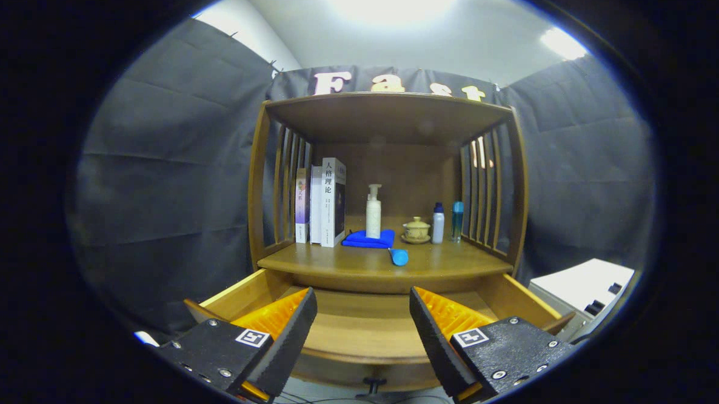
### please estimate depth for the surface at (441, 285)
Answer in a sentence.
The surface at (441, 285) is at a depth of 399 mm.

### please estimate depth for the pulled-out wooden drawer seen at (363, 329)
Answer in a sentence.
The pulled-out wooden drawer seen at (363, 329) is at a depth of 288 mm.

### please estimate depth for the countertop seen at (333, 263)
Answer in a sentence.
The countertop seen at (333, 263) is at a depth of 378 mm.

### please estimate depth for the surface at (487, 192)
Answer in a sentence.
The surface at (487, 192) is at a depth of 435 mm.

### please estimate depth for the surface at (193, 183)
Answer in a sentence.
The surface at (193, 183) is at a depth of 662 mm.

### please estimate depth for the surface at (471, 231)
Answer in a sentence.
The surface at (471, 231) is at a depth of 534 mm.

